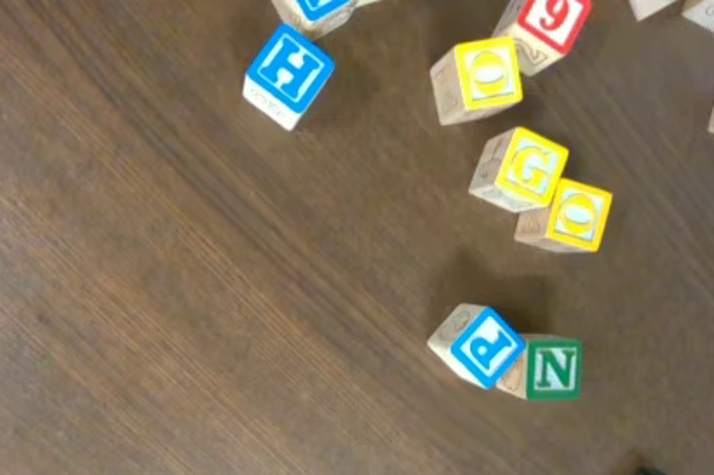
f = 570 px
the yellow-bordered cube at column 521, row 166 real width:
3.8 cm.
